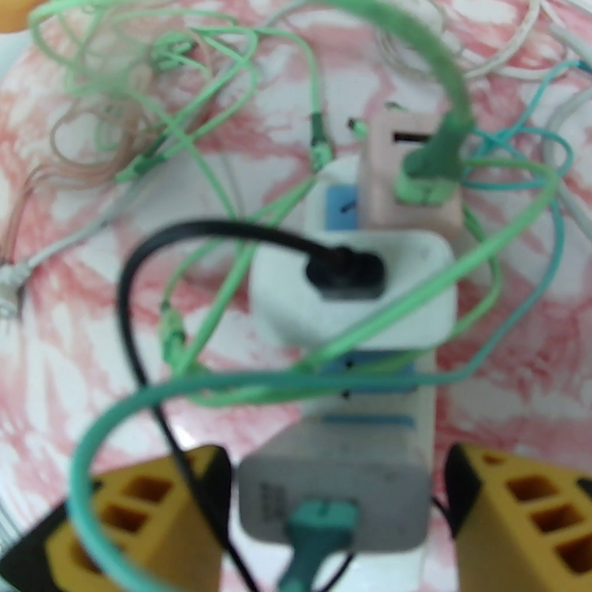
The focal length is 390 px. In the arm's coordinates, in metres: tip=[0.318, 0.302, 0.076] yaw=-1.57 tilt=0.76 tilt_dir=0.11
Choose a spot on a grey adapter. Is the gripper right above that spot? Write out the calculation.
Grey adapter: pixel (333, 491)
Going straight down, the gripper lands at: (348, 471)
Offset right in the picture ≈ -0.003 m
Offset up in the picture ≈ -0.004 m
Picture right, in the arm's axes = (cos(yaw), sin(yaw)) = (cos(-1.57), sin(-1.57)) = (0.001, -1.000)
Picture up, in the arm's axes = (-sin(yaw), cos(yaw)) = (1.000, 0.001)
Move = offset right × picture right + offset up × picture up = -0.003 × (0.001, -1.000) + (-0.004) × (1.000, 0.001) = (-0.004, 0.003) m
Target = tip + move = (0.318, 0.302) + (-0.004, 0.003) = (0.314, 0.305) m
Length of the move = √((-0.004)² + 0.003²) = 0.005 m
Lined up (within 0.02 m)? 0.005 < 0.02, so yes
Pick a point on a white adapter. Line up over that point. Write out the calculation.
White adapter: pixel (289, 309)
Going straight down, the gripper lands at: (348, 471)
Offset right in the picture ≈ -0.011 m
Offset up in the picture ≈ 0.040 m
Picture right, in the arm's axes = (cos(yaw), sin(yaw)) = (cos(-1.57), sin(-1.57)) = (0.001, -1.000)
Picture up, in the arm's axes = (-sin(yaw), cos(yaw)) = (1.000, 0.001)
Move = offset right × picture right + offset up × picture up = -0.011 × (0.001, -1.000) + 0.040 × (1.000, 0.001) = (0.040, 0.011) m
Target = tip + move = (0.318, 0.302) + (0.040, 0.011) = (0.358, 0.313) m
Length of the move = √(0.040² + 0.011²) = 0.041 m
Lined up already (within 0.02 m)? 0.041 ≥ 0.02, so no
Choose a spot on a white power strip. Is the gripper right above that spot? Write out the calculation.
White power strip: pixel (424, 398)
Going straight down, the gripper lands at: (348, 471)
Offset right in the picture ≈ 0.024 m
Offset up in the picture ≈ 0.017 m
Picture right, in the arm's axes = (cos(yaw), sin(yaw)) = (cos(-1.57), sin(-1.57)) = (0.001, -1.000)
Picture up, in the arm's axes = (-sin(yaw), cos(yaw)) = (1.000, 0.001)
Move = offset right × picture right + offset up × picture up = 0.024 × (0.001, -1.000) + 0.017 × (1.000, 0.001) = (0.017, -0.024) m
Target = tip + move = (0.318, 0.302) + (0.017, -0.024) = (0.335, 0.278) m
Length of the move = √(0.017² + (-0.024)²) = 0.029 m
Lined up (within 0.02 m)? 0.029 ≥ 0.02, so no
